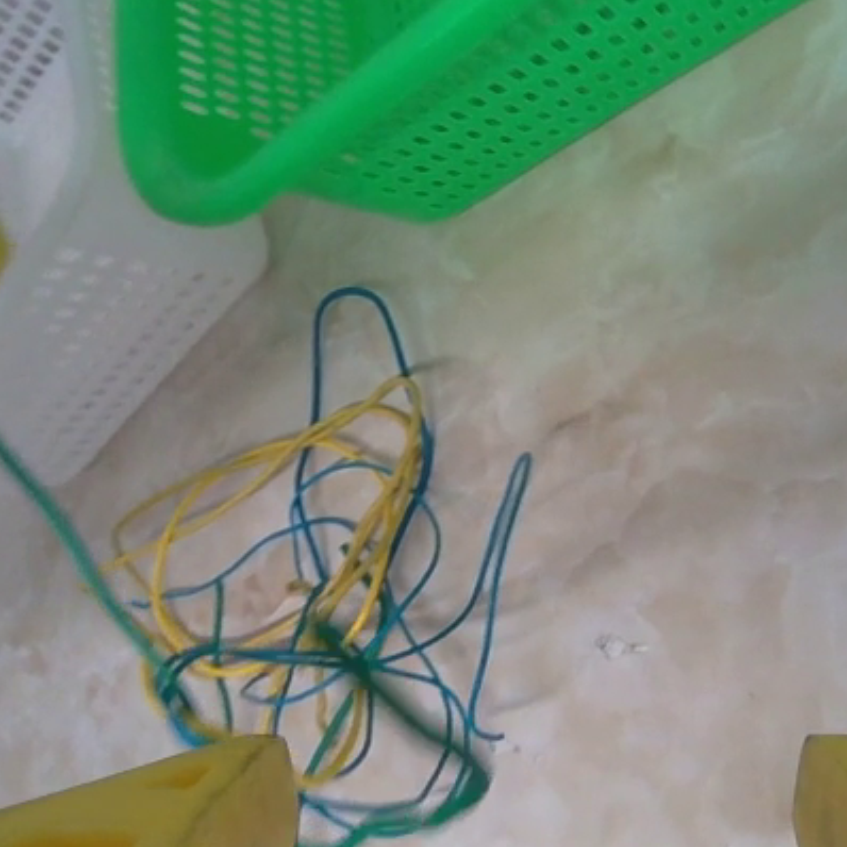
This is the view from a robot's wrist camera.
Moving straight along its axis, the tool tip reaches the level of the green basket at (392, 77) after 14.5 centimetres.
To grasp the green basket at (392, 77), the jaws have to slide left.
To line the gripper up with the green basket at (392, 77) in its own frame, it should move 3.5 centimetres left and 6.8 centimetres up.
